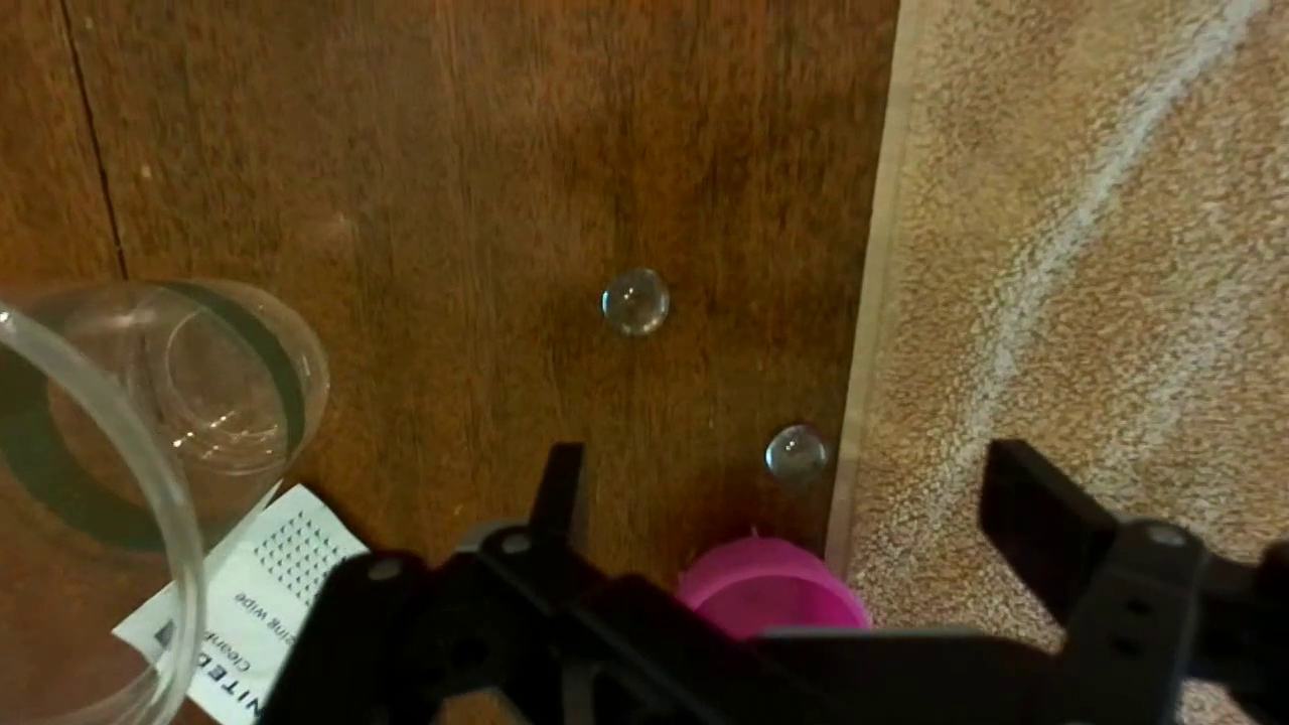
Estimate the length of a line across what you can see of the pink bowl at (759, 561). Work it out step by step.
Actual size ≈ 4.6 cm
Opposite edges: (676, 589), (836, 576)
Size in the image = √((836 − 676)² + (589 − 576)²) = 161 px
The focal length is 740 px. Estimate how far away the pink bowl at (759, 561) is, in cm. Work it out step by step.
Depth = focal length × actual size ÷ size in the image = 740 × 4.6 ÷ 161 = 21.1 cm
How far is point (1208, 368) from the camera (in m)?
0.22
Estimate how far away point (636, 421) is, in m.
0.22
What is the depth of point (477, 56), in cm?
19.5
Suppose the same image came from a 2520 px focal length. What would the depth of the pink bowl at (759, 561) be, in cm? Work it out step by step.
Depth = focal length × actual size ÷ size in the image = 2520 × 4.6 ÷ 161 = 72.0 cm
